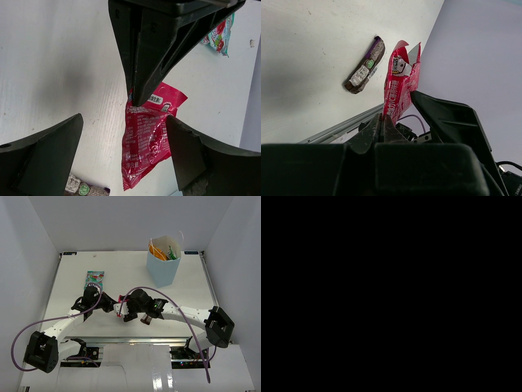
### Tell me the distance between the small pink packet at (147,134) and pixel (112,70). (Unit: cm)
15.5

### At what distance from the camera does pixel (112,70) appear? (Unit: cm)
27.0

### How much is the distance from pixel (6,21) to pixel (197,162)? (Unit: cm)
24.6

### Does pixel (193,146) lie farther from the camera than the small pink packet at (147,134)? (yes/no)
No

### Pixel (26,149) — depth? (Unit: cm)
7.1

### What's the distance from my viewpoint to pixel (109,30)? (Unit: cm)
25.9

